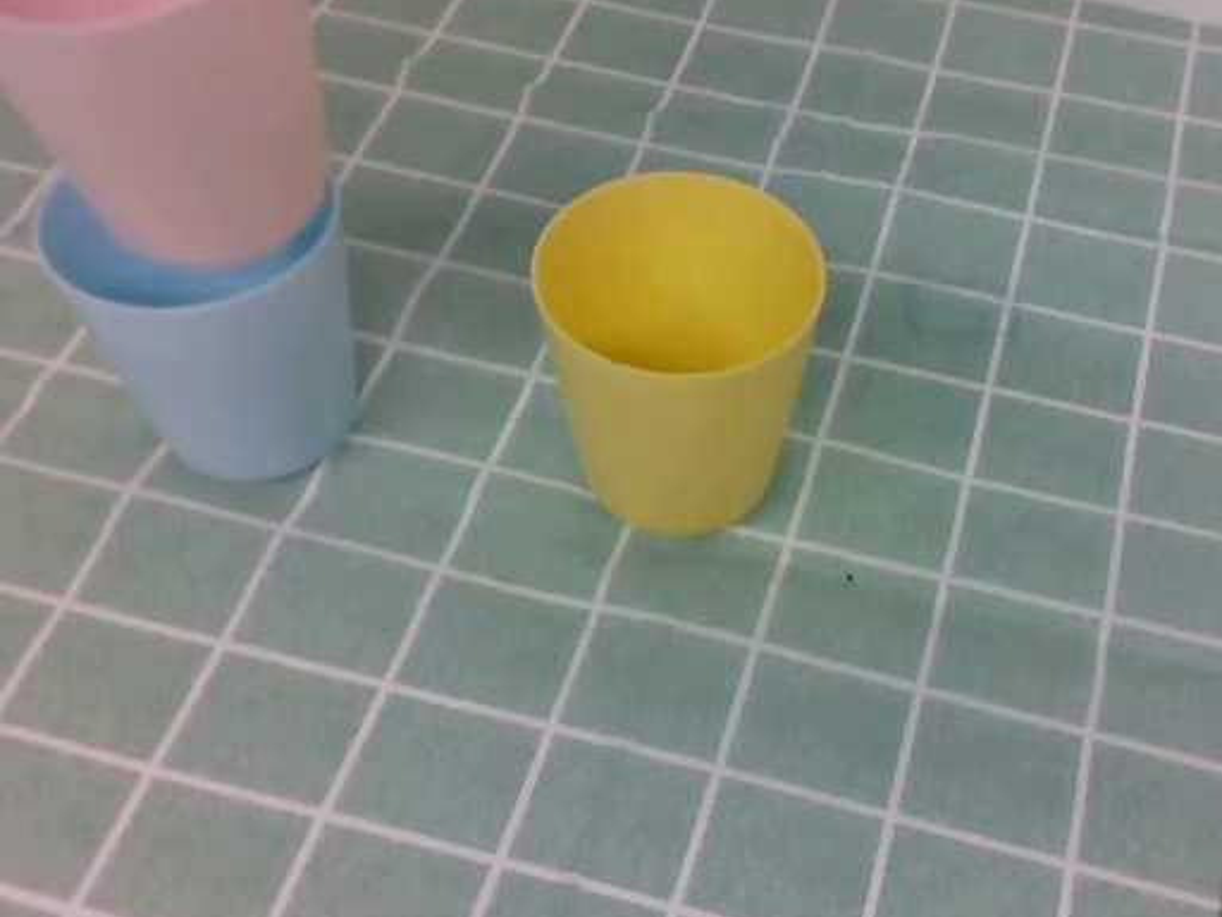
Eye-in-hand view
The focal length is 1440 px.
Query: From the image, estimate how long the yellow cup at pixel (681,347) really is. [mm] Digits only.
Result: 105
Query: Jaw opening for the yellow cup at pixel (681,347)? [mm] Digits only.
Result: 67
